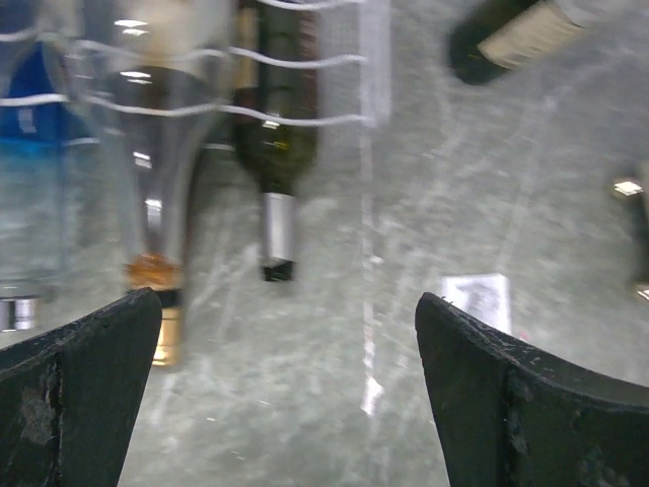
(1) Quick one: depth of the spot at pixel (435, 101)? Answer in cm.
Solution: I'd estimate 45.9 cm.
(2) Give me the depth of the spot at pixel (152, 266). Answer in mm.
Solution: Approximately 223 mm.
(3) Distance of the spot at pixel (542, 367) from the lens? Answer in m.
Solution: The spot at pixel (542, 367) sits about 0.086 m away.
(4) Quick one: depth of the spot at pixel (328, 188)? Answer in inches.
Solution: I'd estimate 16.4 in.
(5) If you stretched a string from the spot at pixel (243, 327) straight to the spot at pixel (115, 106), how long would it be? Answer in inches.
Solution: Approximately 8.2 in.
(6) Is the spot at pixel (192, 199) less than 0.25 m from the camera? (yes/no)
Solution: no
